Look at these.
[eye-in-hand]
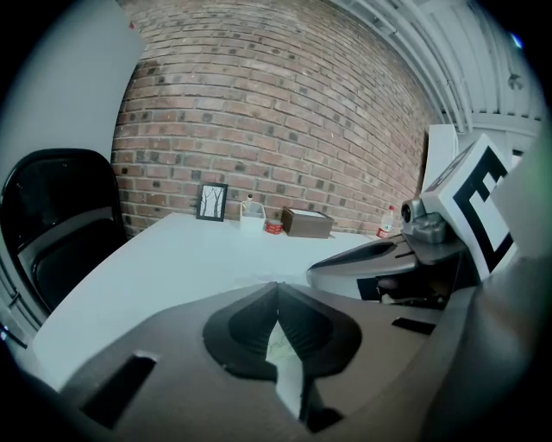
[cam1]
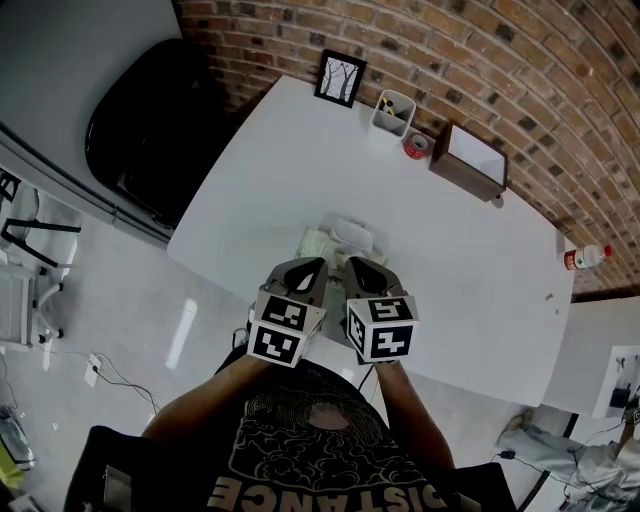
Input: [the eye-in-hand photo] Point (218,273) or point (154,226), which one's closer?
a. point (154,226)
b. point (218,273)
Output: b
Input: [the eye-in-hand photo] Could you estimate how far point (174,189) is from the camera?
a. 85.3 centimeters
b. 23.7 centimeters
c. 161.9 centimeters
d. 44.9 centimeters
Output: d
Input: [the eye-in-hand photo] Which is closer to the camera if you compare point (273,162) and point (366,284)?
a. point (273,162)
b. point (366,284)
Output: b
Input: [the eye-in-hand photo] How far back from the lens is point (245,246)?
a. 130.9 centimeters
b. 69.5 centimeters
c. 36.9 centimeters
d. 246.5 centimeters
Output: c
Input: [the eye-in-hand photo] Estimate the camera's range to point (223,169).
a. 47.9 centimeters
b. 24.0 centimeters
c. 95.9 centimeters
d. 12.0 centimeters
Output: a
